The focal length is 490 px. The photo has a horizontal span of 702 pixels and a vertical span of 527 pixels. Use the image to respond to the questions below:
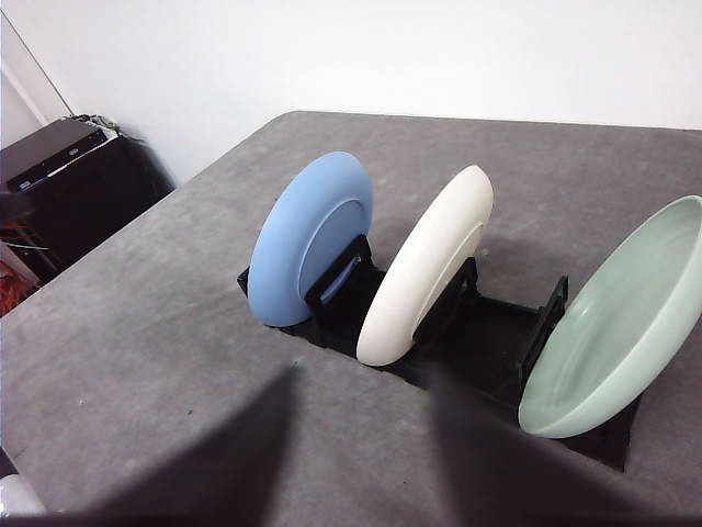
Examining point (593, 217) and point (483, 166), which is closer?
point (593, 217)

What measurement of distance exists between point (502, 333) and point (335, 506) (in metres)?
0.22

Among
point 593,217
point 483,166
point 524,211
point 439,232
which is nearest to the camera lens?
point 439,232

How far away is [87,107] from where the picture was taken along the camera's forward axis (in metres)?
1.79

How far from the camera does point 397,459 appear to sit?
42.3cm

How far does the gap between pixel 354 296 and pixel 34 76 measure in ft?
6.43

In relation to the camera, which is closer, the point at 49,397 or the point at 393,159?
the point at 49,397

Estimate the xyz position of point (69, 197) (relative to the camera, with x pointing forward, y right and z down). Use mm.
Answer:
(1620, -945, -211)

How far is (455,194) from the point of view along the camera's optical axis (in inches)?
14.04

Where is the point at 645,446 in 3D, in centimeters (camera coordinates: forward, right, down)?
(37.4, 21.4, 13.8)

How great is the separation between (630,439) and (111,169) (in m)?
1.73

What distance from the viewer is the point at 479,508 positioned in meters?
0.09

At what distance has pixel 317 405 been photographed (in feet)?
1.60

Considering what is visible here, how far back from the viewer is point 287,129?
1037 millimetres

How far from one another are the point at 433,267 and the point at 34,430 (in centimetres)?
52.7

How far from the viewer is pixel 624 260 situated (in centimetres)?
41.0

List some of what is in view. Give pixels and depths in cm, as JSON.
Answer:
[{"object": "dark cabinet", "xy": [66, 181], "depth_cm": 159.8}]

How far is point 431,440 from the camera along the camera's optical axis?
16.83 inches
